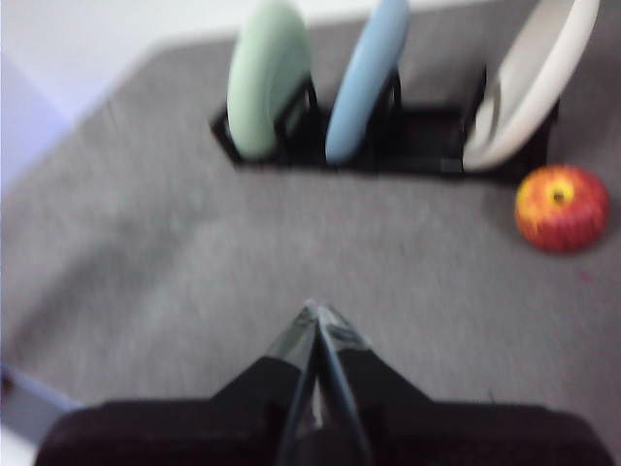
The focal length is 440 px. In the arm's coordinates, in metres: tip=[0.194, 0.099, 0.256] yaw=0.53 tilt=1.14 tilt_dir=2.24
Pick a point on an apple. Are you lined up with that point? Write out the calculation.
Apple: pixel (561, 201)
Going straight down, the gripper lands: below the image
Error right in the image ≈ 0.158 m
Error up in the image ≈ 0.198 m
Image right, in the arm's axes = (cos(yaw), sin(yaw)) = (cos(0.53), sin(0.53)) = (0.863, 0.506)
Image up, in the arm's axes = (-sin(yaw), cos(yaw)) = (-0.506, 0.863)
Move = error right × image right + error up × image up = 0.158 × (0.863, 0.506) + 0.198 × (-0.506, 0.863) = (0.036, 0.251) m
Target = tip + move = (0.194, 0.099) + (0.036, 0.251) = (0.230, 0.350) m
Length of the move = √(0.036² + 0.251²) = 0.254 m
Lined up (within 0.02 m)? 0.254 ≥ 0.02, so no
